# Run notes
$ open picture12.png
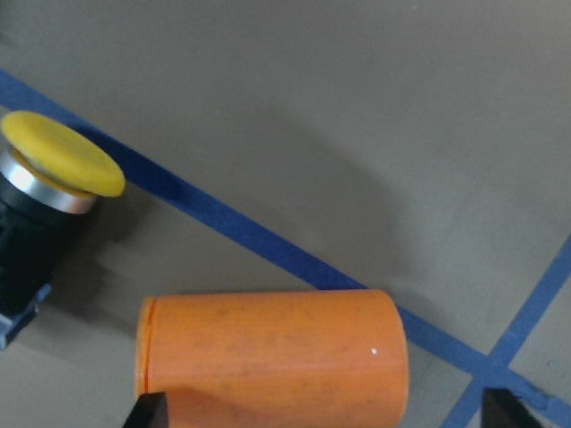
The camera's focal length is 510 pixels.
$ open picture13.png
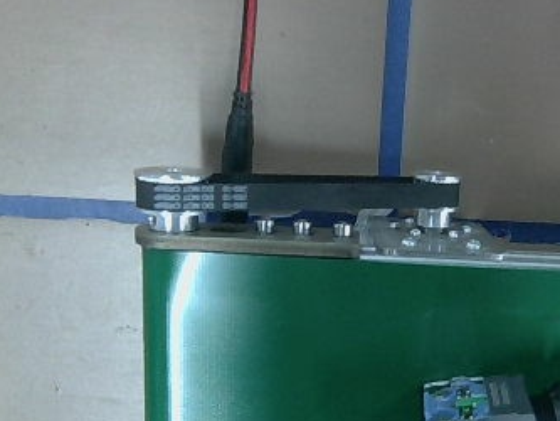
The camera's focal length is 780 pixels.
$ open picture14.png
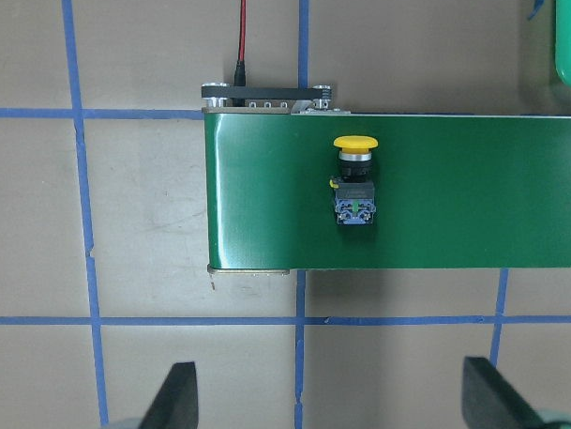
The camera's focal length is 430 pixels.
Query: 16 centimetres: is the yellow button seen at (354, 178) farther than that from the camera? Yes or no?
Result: Yes.
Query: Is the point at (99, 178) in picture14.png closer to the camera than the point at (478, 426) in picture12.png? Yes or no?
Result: No.
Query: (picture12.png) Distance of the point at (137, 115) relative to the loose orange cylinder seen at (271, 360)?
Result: Roughly 9.4 centimetres.
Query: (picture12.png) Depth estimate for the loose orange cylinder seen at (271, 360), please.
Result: Roughly 15.1 centimetres.
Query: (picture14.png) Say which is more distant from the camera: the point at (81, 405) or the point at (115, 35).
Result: The point at (81, 405).
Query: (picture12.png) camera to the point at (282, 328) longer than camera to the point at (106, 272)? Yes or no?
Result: No.
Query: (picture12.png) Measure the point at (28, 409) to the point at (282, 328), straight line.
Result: Roughly 10.4 centimetres.
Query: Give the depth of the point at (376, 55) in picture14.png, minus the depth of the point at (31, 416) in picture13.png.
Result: 7.5 centimetres.
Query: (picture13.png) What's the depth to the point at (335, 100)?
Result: Roughly 34.4 centimetres.
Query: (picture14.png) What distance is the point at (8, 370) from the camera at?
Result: Roughly 52.4 centimetres.
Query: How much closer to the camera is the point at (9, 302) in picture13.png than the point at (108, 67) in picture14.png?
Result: 8.3 centimetres.
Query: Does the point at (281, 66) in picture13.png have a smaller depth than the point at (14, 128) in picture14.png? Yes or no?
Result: Yes.
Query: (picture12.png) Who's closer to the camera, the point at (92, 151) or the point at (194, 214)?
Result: The point at (92, 151).
